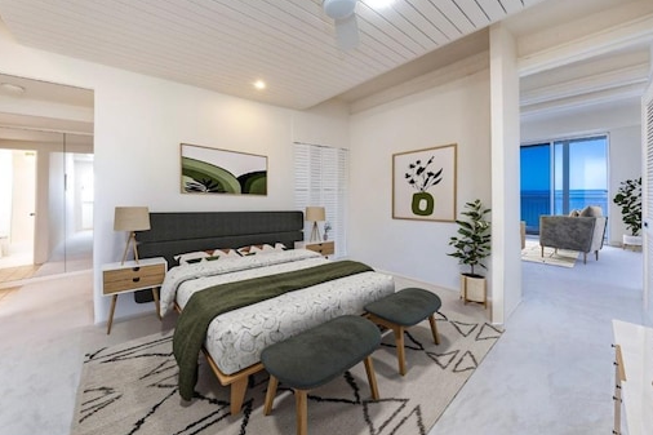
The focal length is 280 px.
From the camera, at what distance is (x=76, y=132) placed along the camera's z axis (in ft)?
11.5

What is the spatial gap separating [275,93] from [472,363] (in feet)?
11.9

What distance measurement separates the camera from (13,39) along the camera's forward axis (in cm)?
218

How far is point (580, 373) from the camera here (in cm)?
226

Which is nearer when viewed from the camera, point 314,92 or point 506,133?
point 506,133

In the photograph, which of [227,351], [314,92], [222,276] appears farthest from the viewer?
[314,92]

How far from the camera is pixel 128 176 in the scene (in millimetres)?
2916

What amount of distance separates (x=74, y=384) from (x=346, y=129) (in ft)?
15.9

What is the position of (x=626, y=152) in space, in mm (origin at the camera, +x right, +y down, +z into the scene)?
(6675, -1499, 7055)

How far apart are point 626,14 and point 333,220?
12.9 feet

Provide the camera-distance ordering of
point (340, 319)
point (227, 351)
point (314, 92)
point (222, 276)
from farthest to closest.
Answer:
point (314, 92), point (222, 276), point (340, 319), point (227, 351)

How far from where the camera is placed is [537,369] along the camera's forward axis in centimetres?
230

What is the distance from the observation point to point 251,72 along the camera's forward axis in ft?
10.1

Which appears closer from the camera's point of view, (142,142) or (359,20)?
(359,20)

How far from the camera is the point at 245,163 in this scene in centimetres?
387

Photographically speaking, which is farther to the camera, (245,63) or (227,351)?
(245,63)

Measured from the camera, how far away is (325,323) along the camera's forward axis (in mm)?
1917

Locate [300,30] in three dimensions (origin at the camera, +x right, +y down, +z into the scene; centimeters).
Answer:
(-25, -160, 233)

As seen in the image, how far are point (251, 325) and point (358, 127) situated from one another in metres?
4.24

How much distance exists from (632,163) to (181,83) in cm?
937

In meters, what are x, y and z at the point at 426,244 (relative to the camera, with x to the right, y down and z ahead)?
(1.41, 0.38, 4.33)

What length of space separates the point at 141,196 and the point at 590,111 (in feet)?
30.3

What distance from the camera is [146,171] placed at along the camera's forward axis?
9.95 ft
